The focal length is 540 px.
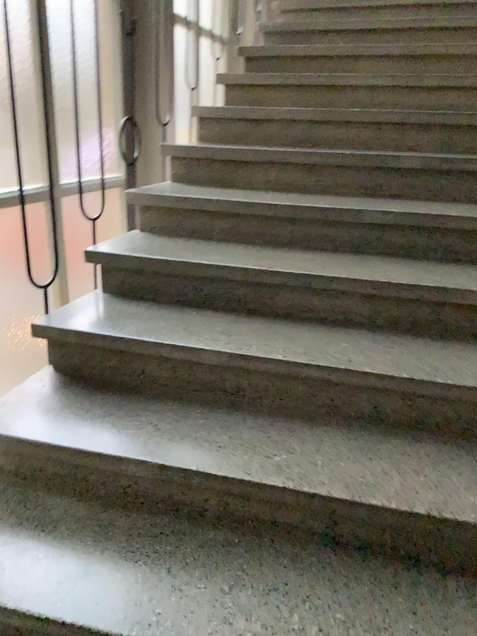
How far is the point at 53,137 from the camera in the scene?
1.66 m

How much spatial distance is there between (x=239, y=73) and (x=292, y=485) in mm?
2414

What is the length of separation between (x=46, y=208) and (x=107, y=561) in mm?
1274

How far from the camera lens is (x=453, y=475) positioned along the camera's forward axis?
121 centimetres

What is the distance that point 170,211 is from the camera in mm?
2034

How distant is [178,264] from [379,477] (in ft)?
2.98

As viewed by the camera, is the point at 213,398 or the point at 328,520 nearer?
the point at 328,520

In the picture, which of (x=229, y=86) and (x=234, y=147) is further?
(x=229, y=86)

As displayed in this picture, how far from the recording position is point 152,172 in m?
2.17

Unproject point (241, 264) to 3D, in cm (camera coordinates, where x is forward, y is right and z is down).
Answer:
(170, 1, -17)

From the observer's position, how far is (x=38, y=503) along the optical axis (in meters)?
1.30

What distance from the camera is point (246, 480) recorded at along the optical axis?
1.18 meters

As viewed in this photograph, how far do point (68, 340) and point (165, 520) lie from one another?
611mm

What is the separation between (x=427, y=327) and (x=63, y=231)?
1.46 metres

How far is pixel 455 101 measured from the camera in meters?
2.35

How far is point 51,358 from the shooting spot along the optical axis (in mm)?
1634

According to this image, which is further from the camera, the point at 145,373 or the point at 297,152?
the point at 297,152

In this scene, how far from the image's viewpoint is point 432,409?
54.0 inches

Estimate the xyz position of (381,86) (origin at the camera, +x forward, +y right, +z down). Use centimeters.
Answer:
(254, 68, -110)

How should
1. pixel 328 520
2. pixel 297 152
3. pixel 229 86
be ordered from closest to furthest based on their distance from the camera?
pixel 328 520 < pixel 297 152 < pixel 229 86

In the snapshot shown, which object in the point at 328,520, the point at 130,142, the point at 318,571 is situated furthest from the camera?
the point at 130,142

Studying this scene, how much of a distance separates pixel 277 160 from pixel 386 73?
0.83 meters

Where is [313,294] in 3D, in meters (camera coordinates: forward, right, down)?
(1.67, 0.23, -0.07)
